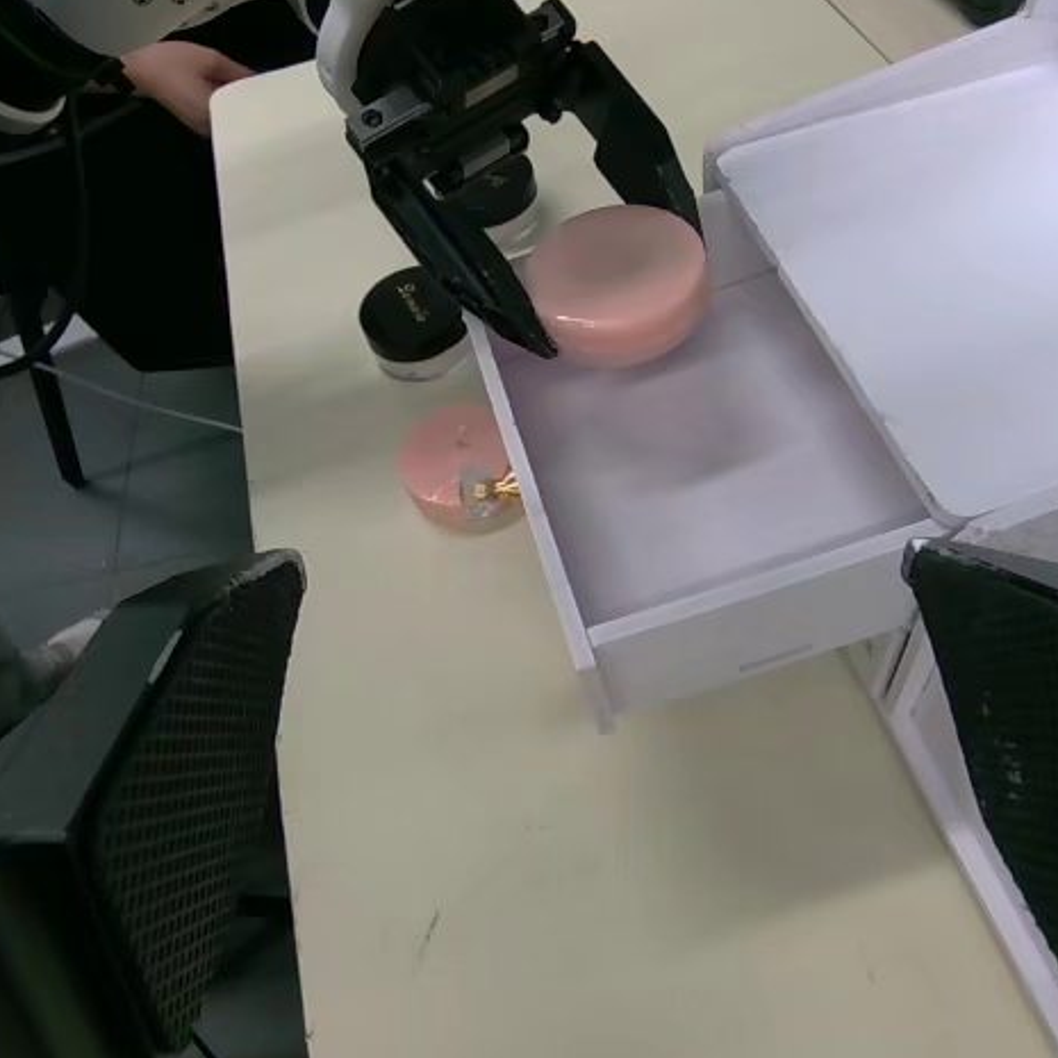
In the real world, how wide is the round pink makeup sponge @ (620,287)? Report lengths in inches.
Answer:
1.9 in.
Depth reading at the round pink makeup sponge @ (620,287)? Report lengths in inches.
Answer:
9.9 in.
